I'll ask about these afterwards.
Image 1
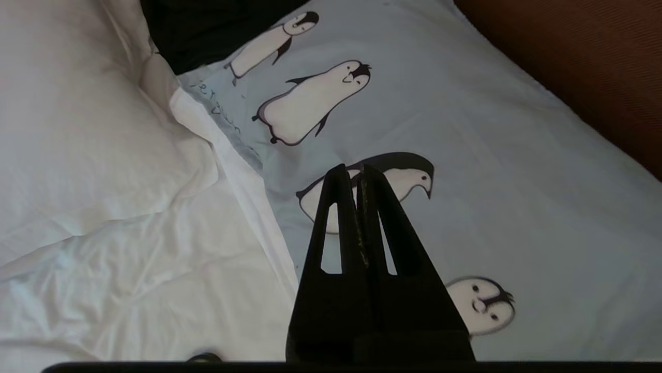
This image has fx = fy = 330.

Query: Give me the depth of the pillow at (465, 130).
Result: Roughly 282 millimetres.
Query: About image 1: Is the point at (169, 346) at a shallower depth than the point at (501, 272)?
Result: No
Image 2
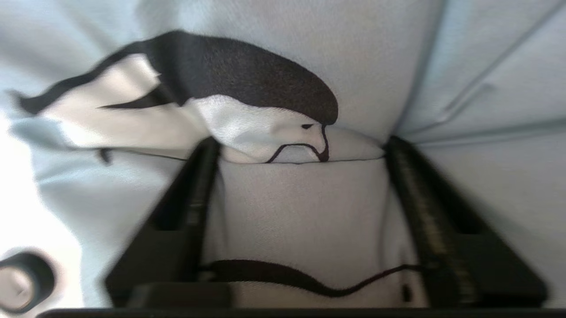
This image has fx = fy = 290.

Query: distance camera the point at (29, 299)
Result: Close to 269 millimetres.
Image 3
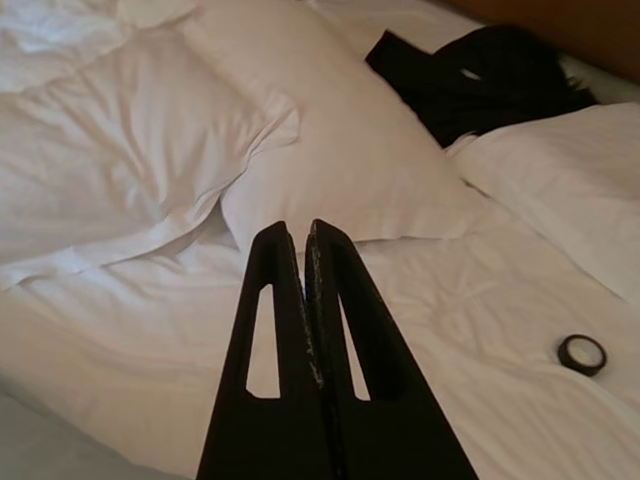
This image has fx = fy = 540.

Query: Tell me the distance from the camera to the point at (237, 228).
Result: 801 millimetres from the camera.
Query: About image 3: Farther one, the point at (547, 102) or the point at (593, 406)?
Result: Looks like the point at (547, 102).
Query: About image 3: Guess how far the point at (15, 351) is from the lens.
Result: Close to 637 millimetres.
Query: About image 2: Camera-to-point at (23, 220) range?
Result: About 266 millimetres from the camera.
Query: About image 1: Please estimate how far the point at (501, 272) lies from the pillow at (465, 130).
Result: About 117 millimetres.
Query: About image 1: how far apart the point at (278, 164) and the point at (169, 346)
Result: About 325 millimetres, straight-line.
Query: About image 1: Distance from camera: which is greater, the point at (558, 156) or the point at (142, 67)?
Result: the point at (142, 67)
